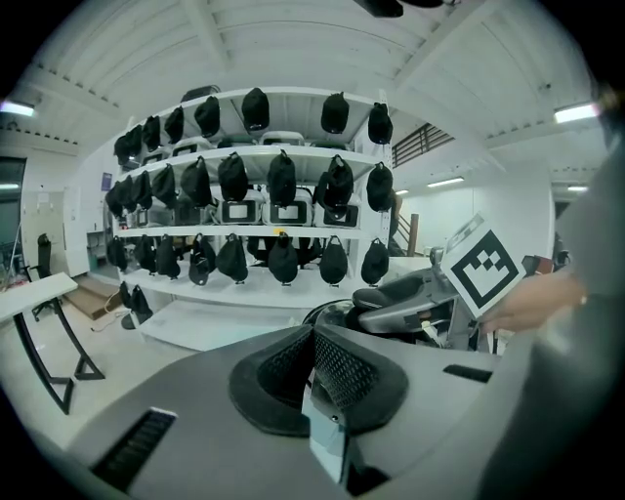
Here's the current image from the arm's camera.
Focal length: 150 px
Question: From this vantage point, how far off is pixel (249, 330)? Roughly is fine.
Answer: Approximately 1.12 m

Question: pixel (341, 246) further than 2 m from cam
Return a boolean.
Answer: False

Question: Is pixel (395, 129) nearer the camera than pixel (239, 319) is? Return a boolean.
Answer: False

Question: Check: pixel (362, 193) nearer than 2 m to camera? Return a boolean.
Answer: True

